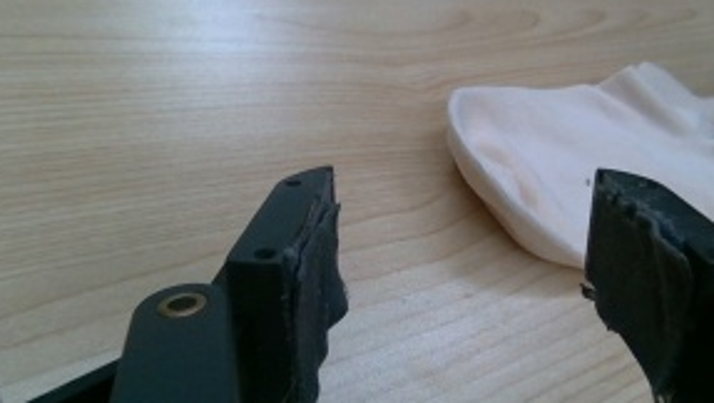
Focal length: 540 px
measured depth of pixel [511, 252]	0.17 meters.
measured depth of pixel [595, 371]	0.14 meters.
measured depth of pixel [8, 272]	0.13 meters.
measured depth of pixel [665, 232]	0.08 meters.
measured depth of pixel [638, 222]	0.08 meters.
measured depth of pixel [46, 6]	0.19 meters.
